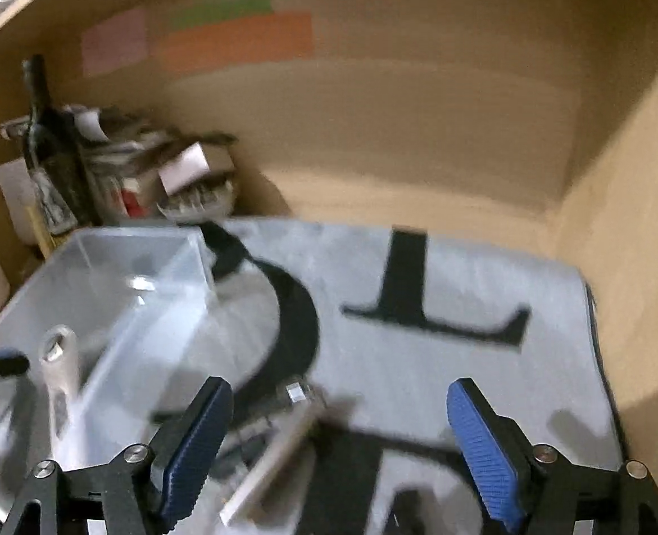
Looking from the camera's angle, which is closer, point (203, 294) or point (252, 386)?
point (252, 386)

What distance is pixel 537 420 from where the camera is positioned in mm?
203

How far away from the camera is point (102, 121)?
334 millimetres

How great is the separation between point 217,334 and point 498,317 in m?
0.252

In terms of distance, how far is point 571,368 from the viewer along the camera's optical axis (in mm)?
234

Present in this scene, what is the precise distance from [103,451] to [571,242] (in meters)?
0.494

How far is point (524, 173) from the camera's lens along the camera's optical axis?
367 millimetres

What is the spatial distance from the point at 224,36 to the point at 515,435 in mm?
470

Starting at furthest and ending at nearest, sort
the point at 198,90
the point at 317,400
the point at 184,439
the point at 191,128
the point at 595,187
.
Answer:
the point at 191,128
the point at 198,90
the point at 595,187
the point at 317,400
the point at 184,439

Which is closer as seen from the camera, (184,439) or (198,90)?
(184,439)

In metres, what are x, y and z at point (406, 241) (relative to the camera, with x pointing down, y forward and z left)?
(-0.029, 0.380, -0.086)

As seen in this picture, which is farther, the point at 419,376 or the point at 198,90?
the point at 198,90

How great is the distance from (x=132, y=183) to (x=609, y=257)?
52.7 centimetres

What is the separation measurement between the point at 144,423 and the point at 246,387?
0.280ft

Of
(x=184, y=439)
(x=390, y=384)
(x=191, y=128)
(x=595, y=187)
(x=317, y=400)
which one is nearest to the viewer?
(x=184, y=439)

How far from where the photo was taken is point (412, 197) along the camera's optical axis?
427 millimetres

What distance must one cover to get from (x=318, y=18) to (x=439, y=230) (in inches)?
12.17

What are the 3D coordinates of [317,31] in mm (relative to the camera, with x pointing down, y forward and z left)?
(-272, 332, 15)

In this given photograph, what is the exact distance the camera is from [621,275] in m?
0.221

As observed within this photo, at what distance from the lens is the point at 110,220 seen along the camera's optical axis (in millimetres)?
393

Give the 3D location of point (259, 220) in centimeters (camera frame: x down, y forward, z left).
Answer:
(-5.8, 41.8, 8.5)

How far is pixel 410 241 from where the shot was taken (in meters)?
0.379

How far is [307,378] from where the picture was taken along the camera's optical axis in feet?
0.815
